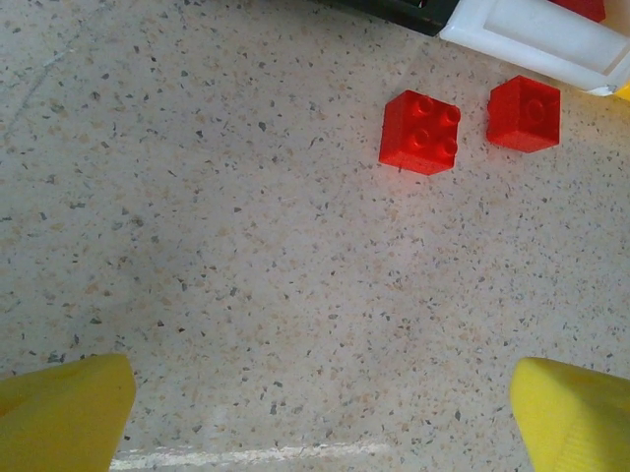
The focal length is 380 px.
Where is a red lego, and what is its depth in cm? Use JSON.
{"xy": [418, 142], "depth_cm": 17.4}
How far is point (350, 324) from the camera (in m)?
0.18
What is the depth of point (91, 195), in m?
0.15
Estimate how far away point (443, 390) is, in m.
0.20
